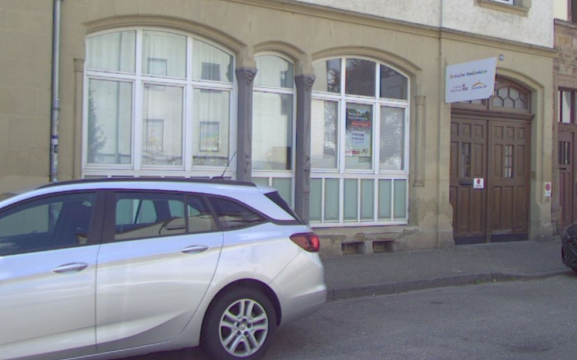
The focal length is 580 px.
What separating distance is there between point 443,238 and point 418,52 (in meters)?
3.53

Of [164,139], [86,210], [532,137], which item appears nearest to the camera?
[86,210]

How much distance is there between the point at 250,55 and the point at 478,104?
220 inches

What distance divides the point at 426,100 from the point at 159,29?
5376 mm

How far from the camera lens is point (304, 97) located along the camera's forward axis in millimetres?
9870

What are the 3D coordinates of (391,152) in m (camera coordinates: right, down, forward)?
(2.00, -0.52, 11.40)

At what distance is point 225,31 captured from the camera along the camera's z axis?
903 cm

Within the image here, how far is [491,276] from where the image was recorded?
8950 mm

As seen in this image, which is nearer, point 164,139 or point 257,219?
point 257,219

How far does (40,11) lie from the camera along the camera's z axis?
7365 millimetres

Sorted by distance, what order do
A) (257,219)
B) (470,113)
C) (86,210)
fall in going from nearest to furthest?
1. (86,210)
2. (257,219)
3. (470,113)

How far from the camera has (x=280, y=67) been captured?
10.2 meters

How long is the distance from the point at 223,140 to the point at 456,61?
4814 millimetres

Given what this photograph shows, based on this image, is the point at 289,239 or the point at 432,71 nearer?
the point at 289,239

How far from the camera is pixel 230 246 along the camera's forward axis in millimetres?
4588

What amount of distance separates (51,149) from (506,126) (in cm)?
969

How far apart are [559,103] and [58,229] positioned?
1396 centimetres

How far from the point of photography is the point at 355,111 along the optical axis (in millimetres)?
10846

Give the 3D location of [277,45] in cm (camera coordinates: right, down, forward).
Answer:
(-20, -218, 965)

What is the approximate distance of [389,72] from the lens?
41.4ft

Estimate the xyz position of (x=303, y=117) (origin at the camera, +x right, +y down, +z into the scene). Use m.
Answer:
(0.25, -1.03, 9.86)

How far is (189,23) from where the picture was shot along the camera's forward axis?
28.9ft
